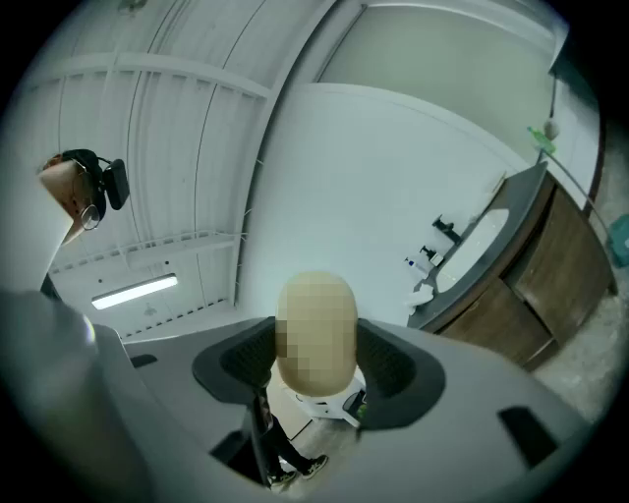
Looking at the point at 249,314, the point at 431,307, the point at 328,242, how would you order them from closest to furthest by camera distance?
the point at 431,307
the point at 328,242
the point at 249,314

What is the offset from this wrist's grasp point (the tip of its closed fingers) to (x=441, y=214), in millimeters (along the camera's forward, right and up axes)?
(533, 691, 234)

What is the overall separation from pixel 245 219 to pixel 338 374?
232.5cm

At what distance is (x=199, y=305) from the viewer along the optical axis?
2550mm

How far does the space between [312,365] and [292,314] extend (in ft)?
0.117

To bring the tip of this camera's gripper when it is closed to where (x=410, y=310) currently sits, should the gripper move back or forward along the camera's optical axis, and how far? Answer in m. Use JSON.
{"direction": "forward", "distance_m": 0.470}

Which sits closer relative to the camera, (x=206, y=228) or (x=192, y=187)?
(x=192, y=187)

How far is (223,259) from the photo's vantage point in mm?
2350

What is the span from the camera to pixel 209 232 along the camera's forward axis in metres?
1.848

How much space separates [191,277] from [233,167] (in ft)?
6.212

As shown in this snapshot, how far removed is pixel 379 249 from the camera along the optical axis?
961 millimetres

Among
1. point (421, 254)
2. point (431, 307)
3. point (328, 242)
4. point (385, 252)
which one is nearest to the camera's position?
point (431, 307)

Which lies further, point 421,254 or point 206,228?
point 206,228

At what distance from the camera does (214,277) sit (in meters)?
2.456

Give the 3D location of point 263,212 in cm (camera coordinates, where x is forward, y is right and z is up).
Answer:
(174.3, -61.3, 44.0)

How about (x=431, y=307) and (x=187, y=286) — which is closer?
(x=431, y=307)

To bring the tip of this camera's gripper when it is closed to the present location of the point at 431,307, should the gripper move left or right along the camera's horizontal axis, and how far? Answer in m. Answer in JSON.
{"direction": "right", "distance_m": 0.462}

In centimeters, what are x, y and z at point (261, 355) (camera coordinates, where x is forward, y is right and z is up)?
(7.3, -3.0, -6.2)

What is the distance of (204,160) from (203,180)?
231mm

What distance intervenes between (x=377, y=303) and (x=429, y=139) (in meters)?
1.141

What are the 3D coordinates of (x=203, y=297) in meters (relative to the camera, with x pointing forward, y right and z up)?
(2.527, -2.227, -0.988)

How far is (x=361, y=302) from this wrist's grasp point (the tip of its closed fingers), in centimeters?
116.1

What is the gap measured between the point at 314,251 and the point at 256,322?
4.126 ft

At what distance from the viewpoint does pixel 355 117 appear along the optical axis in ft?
2.756

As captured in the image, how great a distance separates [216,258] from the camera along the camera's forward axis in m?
2.237

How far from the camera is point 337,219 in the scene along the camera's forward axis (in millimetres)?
1127

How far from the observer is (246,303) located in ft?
9.143
